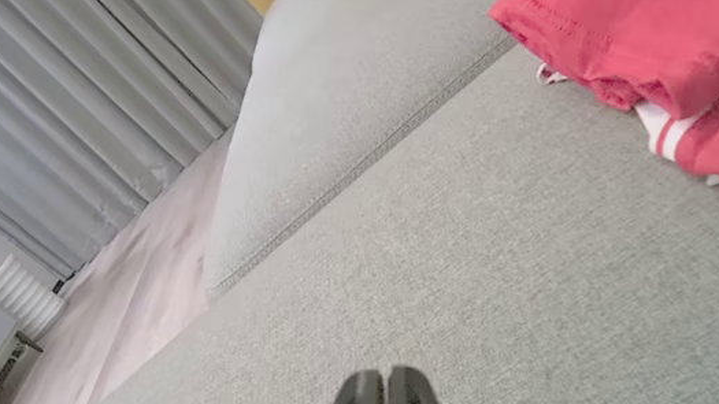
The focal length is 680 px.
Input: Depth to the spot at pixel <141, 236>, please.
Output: ~3.30 m.
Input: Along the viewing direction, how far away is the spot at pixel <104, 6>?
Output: ~3.61 m.
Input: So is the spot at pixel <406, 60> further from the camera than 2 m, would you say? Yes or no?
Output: No.
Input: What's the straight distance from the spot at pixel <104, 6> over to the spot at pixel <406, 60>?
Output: ~3.31 m.
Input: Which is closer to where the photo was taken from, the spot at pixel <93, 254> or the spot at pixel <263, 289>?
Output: The spot at pixel <263, 289>.
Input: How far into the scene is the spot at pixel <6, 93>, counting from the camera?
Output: ~3.71 m.
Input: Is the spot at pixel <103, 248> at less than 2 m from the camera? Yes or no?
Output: No.
